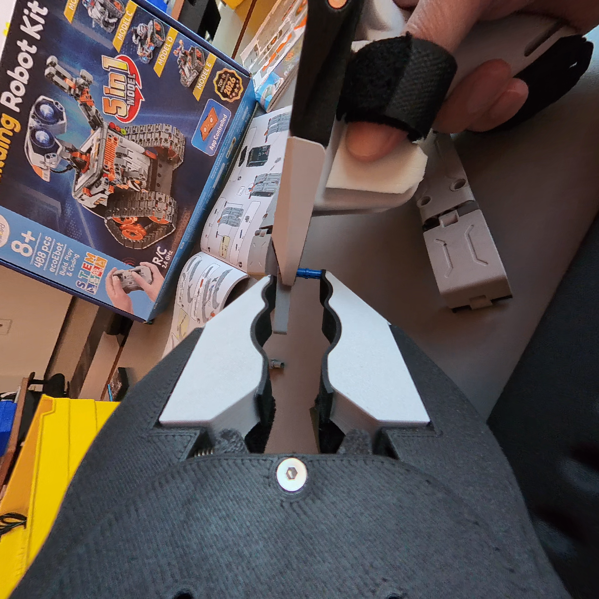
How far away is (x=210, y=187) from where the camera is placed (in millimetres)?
310

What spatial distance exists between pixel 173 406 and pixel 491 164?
0.586ft

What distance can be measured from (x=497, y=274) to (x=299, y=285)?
132mm

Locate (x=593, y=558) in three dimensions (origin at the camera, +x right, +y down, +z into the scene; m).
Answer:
(0.084, 0.074, 0.072)

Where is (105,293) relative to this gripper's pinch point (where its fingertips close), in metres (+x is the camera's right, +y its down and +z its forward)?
(-0.240, 0.006, 0.159)

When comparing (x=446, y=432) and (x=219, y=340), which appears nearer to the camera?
(x=446, y=432)

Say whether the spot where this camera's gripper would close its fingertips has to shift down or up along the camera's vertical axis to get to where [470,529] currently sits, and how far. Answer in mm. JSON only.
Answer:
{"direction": "down", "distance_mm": 54}

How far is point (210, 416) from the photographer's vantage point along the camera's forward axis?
65 mm

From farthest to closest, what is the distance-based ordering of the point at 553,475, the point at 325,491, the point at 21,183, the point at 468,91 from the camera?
the point at 21,183, the point at 468,91, the point at 553,475, the point at 325,491

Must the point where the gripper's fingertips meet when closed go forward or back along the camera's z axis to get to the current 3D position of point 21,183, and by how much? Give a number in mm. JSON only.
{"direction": "forward", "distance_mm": 124}

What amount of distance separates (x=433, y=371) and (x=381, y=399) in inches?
0.81

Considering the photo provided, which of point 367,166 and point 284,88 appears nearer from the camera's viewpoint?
point 367,166

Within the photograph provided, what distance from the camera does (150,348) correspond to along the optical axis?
0.382 meters

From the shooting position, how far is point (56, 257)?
0.975 feet

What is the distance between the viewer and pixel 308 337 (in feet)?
0.612

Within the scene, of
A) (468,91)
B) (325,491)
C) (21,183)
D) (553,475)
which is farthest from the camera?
(21,183)

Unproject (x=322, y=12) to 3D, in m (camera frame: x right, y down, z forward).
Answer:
(0.007, -0.084, 0.074)

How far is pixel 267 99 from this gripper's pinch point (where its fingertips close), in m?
0.268

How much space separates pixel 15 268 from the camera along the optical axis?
0.297m

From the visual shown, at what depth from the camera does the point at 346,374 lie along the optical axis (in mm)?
75

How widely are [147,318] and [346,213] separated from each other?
29.8 centimetres

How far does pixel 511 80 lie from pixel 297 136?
0.092 meters

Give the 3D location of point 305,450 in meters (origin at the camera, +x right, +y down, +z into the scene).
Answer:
(0.004, 0.100, 0.167)

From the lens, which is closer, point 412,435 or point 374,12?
point 412,435

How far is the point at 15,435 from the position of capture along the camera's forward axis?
4.860 feet

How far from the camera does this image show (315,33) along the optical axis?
7.6 centimetres

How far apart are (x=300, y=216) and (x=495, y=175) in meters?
0.106
